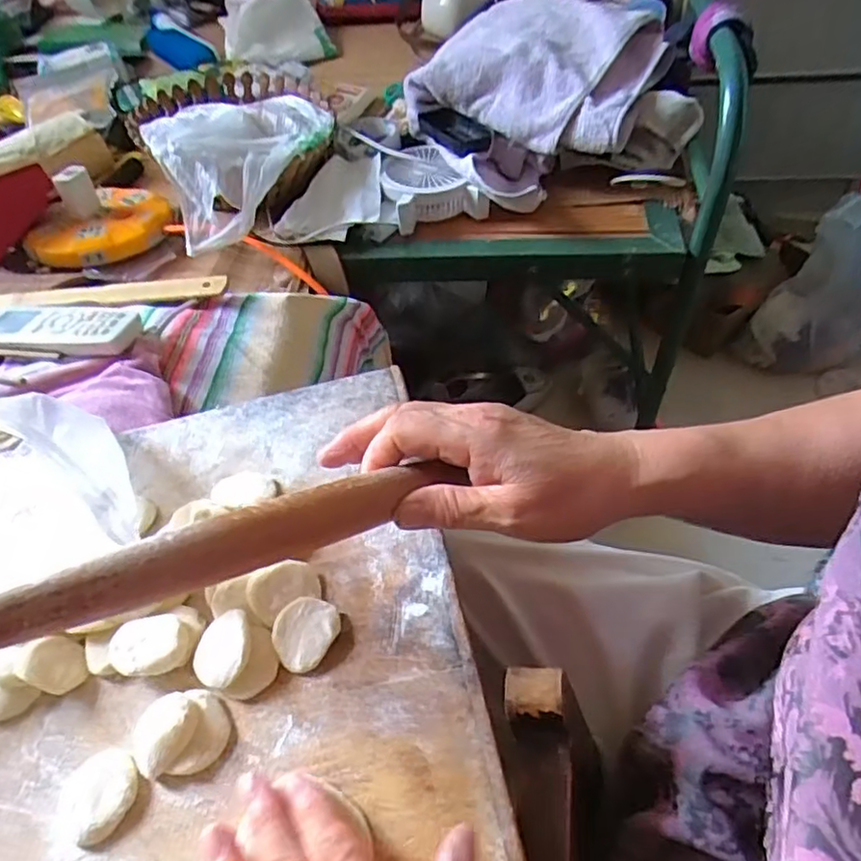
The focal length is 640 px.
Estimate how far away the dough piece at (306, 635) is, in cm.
31.8
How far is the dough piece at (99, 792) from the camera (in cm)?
28.5
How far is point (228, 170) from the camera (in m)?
0.740
